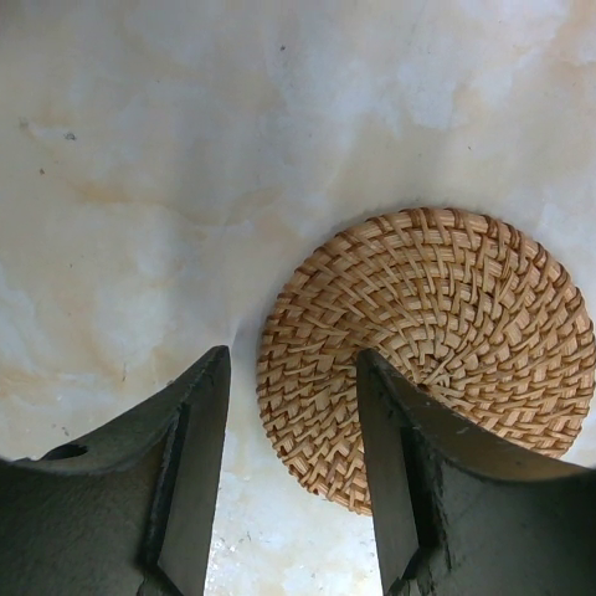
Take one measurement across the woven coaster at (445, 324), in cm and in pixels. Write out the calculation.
Physical span ≈ 10.6 cm
Edge pixels: (257, 399), (583, 302)
Apparent span = √((583 - 257)² + (399 - 302)²) = 340 px
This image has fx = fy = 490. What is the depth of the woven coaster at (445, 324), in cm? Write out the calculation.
Depth = focal length · physical span / apparent span = 490 · 10.6 / 340 = 15.3 cm
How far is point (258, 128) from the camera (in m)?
0.142
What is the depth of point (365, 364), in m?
0.133
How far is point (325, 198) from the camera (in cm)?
14.6
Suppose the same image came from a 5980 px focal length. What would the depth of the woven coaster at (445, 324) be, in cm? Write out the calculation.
Depth = focal length · physical span / apparent span = 5980 · 10.6 / 340 = 186.4 cm
